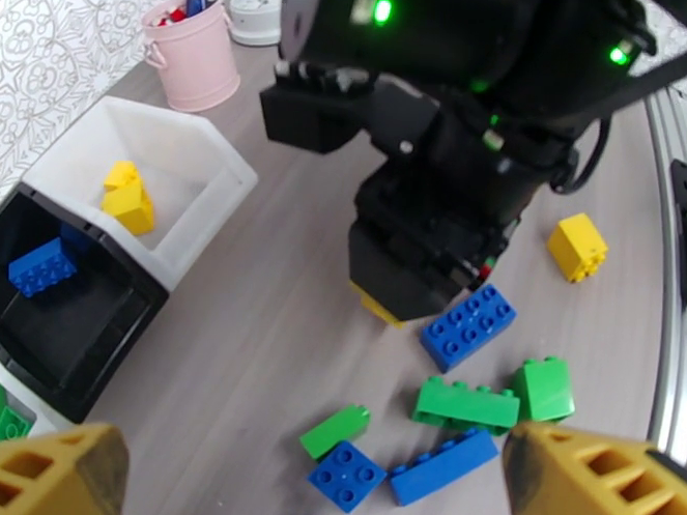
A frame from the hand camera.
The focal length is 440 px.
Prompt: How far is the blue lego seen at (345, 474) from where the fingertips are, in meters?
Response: 0.141 m

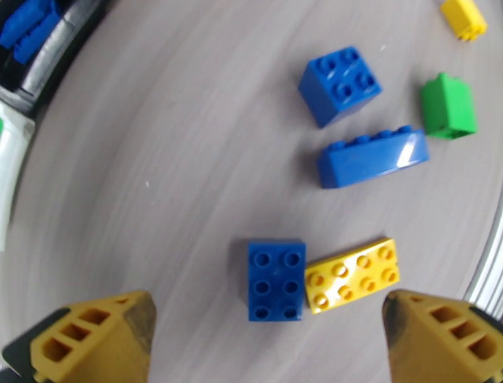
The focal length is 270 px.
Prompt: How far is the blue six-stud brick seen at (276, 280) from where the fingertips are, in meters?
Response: 0.049 m

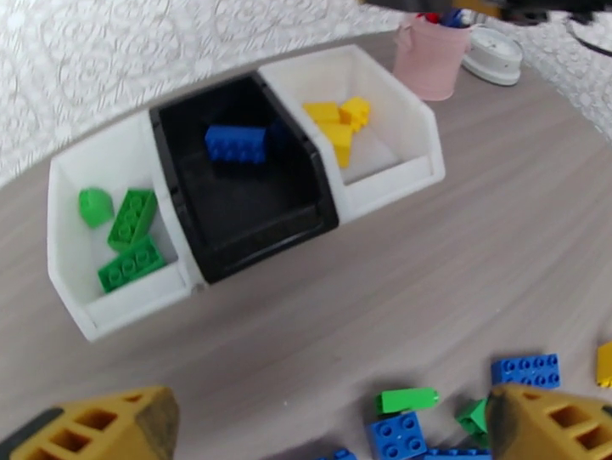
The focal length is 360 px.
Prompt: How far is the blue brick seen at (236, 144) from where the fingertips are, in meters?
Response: 0.307 m

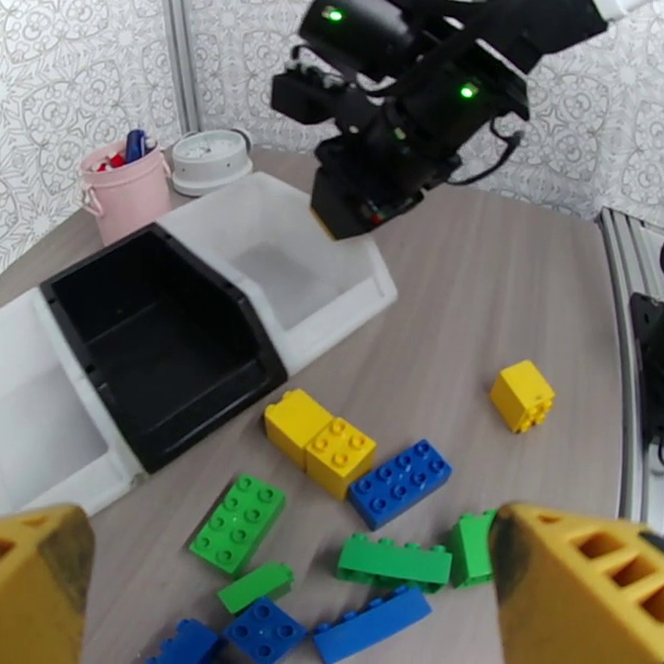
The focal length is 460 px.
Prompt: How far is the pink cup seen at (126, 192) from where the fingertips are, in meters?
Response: 0.418 m

